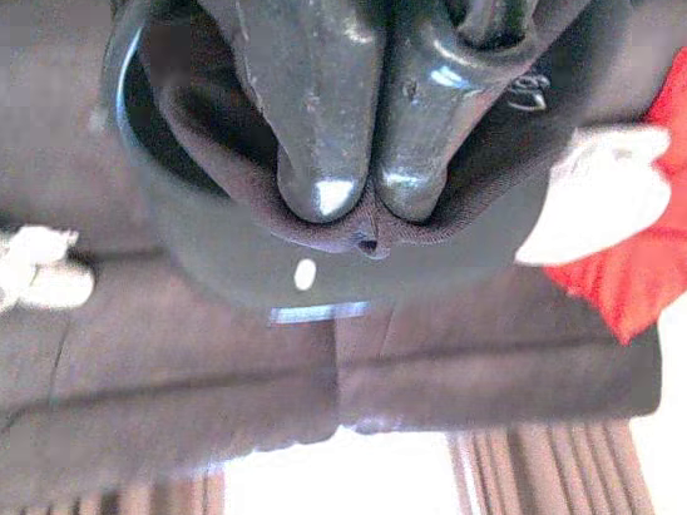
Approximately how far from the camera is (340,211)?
0.082m

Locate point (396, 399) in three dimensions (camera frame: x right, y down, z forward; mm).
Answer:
(123, 328, 1150)

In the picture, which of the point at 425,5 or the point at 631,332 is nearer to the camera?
the point at 425,5

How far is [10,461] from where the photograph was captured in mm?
1022

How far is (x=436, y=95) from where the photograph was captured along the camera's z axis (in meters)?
0.062

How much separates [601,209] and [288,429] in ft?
2.585

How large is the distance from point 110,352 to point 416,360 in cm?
66.8

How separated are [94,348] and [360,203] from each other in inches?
43.33

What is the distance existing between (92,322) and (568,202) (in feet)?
3.060

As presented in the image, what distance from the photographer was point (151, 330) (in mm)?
1042

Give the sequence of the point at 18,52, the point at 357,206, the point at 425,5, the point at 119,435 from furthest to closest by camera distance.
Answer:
the point at 119,435, the point at 18,52, the point at 357,206, the point at 425,5

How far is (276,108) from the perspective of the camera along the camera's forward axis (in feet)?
0.214

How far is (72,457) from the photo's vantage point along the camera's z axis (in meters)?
1.038

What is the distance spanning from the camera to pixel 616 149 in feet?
2.484

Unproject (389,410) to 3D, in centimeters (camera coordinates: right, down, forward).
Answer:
(10.6, 35.4, 115.0)

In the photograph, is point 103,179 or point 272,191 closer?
point 272,191

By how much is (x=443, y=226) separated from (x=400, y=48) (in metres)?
0.036

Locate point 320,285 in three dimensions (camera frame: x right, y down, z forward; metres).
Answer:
(-0.023, 0.027, 0.498)

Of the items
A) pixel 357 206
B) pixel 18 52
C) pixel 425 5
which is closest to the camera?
pixel 425 5

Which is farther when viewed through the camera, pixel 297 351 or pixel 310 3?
pixel 297 351

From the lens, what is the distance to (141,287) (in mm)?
1033

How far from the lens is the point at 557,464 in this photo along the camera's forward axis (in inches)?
55.95

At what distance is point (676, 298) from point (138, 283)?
1.105 meters
